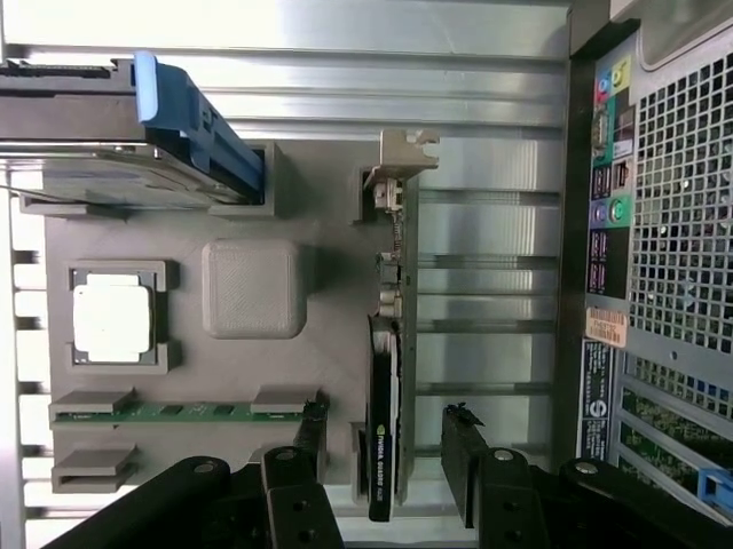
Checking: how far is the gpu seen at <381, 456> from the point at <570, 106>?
Around 21.5cm.
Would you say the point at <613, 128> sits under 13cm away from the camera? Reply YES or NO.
NO.
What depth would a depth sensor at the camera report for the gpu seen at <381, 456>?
Around 20.1cm.
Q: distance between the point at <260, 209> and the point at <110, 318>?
Around 10.8cm.
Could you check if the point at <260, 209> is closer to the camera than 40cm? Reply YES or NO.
YES.
